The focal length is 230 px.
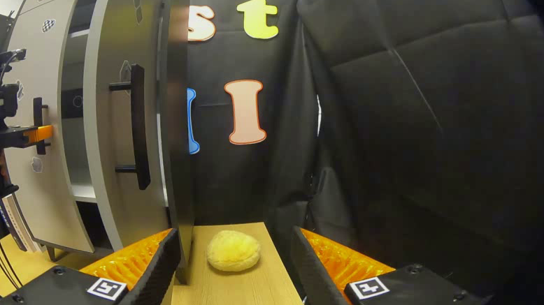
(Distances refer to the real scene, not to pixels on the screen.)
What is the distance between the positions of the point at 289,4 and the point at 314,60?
155 mm

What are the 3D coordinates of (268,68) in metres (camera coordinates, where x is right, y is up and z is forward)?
(-0.002, 0.158, 0.351)

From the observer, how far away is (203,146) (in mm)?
339

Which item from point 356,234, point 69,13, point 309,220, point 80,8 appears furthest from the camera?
point 309,220

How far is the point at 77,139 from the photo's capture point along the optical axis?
0.212 m

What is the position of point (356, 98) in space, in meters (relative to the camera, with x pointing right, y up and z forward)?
(0.099, 0.068, 0.239)

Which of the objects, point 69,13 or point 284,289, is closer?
point 69,13

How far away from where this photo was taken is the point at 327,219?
0.350 m

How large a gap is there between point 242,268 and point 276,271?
42 mm

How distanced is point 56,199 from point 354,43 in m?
0.356

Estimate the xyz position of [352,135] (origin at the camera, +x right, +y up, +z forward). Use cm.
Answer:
(10.2, 2.2, 27.2)

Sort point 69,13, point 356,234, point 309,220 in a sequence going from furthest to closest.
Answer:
point 309,220 > point 356,234 > point 69,13

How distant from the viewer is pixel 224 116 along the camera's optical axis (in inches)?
13.51

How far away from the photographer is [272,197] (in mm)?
391

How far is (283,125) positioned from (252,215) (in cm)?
18.7

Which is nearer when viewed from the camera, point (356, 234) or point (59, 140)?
point (59, 140)

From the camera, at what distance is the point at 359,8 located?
178 millimetres

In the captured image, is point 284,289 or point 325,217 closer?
point 284,289

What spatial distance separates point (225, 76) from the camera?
1.094 ft

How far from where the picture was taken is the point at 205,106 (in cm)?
33.1

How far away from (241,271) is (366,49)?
31.2 cm

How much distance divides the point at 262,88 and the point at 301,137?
0.362 ft

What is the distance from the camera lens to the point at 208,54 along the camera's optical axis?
31.9cm
